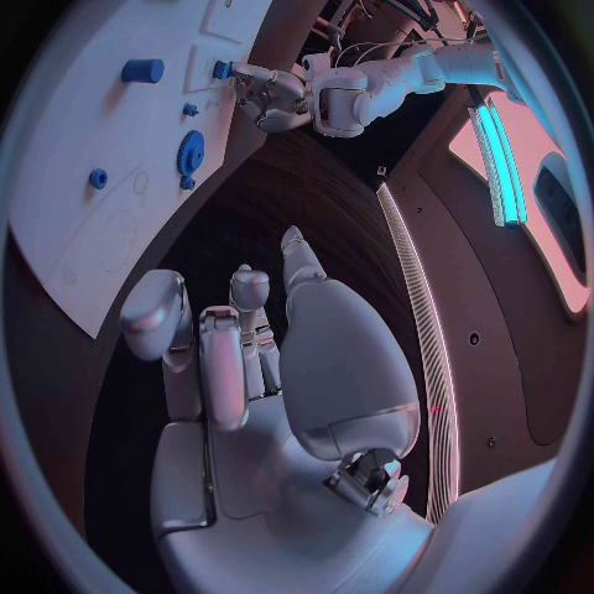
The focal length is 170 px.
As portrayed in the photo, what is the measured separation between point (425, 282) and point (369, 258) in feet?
2.256

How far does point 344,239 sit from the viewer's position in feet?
4.143

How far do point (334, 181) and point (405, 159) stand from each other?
74.53 inches

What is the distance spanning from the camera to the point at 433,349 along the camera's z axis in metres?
1.065

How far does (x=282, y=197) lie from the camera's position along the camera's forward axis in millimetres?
1093

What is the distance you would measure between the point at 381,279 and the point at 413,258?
0.736 m

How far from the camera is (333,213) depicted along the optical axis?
137.2 centimetres

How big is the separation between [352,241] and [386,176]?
250.3 centimetres

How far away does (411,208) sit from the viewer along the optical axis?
6.197ft

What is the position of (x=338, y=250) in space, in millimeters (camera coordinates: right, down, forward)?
(328, -267, 1145)

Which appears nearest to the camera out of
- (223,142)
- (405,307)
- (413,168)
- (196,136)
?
(196,136)

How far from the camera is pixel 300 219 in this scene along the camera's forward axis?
1.076 metres

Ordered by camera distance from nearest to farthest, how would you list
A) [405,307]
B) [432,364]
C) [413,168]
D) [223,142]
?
[223,142] < [432,364] < [405,307] < [413,168]

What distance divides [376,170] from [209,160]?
3461 mm

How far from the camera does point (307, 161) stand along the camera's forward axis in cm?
169.3

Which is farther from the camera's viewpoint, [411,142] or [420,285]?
[411,142]

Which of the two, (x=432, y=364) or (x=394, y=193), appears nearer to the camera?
(x=432, y=364)

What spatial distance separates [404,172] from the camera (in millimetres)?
2239

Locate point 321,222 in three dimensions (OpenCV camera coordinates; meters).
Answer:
(0.216, -0.452, 1.195)

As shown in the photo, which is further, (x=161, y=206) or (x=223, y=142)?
(x=223, y=142)

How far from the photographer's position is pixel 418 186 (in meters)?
1.820

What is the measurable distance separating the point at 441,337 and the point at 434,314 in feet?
0.629

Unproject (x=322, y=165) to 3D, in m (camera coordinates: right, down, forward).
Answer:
(0.389, -1.372, 1.891)
